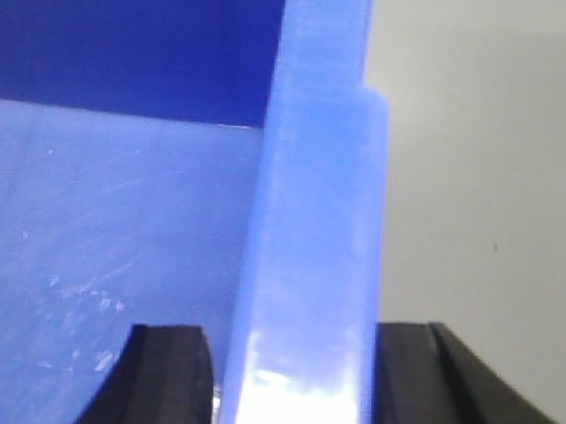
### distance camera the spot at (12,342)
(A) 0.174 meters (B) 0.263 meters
B

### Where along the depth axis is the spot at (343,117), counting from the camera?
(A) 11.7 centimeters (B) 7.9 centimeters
A

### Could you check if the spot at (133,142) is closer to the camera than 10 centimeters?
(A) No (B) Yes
A

